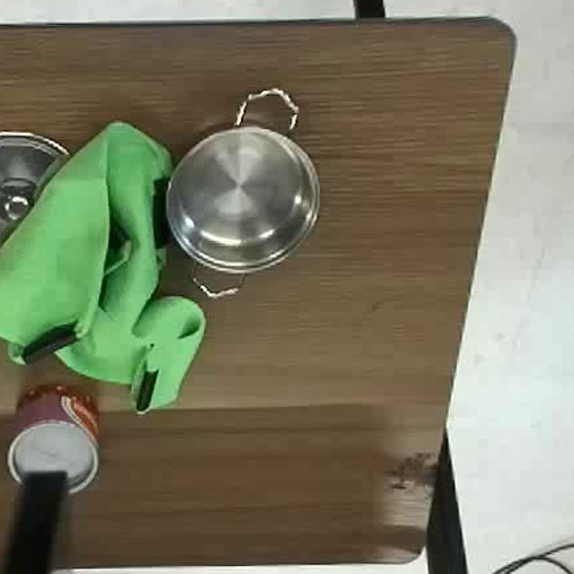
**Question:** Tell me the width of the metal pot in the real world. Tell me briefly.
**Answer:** 0.101 meters or so.

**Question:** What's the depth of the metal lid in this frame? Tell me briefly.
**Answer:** Roughly 0.647 meters.

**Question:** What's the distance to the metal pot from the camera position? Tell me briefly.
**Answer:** Close to 0.644 meters.

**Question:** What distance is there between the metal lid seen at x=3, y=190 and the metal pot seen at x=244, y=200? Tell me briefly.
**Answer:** It comes to 0.161 meters.

